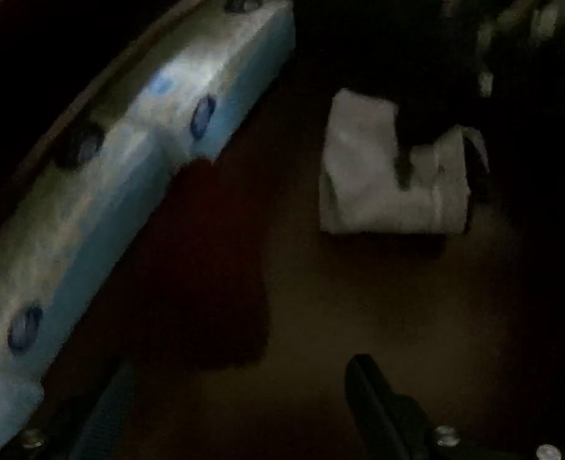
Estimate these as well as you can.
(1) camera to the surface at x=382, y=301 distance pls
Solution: 175 mm
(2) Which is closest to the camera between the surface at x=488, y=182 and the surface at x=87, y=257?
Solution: the surface at x=87, y=257
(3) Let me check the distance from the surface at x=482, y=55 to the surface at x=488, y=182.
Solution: 110 mm
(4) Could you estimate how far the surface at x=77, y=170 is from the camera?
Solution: 149 mm
